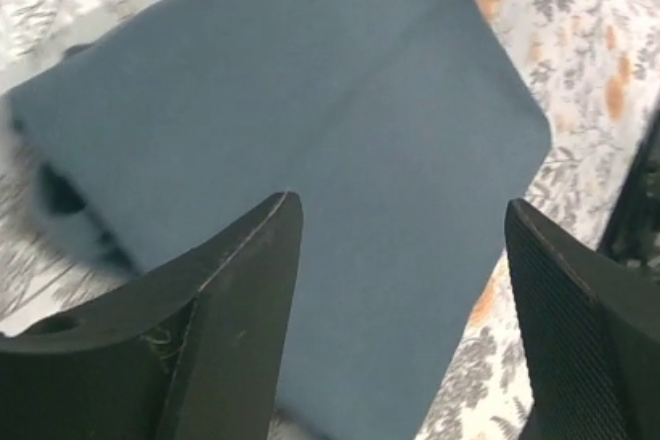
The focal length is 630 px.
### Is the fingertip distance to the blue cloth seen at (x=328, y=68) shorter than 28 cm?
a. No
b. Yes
b

